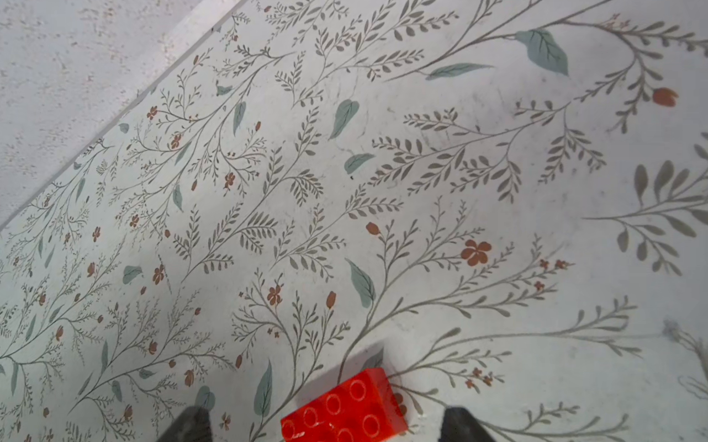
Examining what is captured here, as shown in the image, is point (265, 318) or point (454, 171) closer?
point (454, 171)

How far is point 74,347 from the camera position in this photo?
369 millimetres

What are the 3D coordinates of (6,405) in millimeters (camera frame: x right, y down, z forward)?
(-411, 204, 406)

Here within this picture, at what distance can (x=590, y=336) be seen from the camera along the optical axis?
173 mm

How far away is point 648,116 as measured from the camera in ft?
0.611

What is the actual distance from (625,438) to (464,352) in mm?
67

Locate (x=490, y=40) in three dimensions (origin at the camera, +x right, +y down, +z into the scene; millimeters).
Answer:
(83, -104, 236)

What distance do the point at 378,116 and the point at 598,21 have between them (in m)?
0.129

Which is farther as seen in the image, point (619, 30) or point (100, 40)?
point (100, 40)

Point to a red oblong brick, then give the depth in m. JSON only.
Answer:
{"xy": [343, 432], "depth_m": 0.189}

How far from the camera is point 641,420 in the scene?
0.520ft

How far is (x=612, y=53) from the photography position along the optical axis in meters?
0.201

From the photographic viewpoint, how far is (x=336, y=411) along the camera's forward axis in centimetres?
19.2

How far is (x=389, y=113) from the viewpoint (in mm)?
257

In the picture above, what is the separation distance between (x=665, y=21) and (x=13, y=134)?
2.294ft

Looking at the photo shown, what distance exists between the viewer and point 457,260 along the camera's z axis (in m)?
0.209

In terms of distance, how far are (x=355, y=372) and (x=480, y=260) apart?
3.65 inches

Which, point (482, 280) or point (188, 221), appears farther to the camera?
point (188, 221)
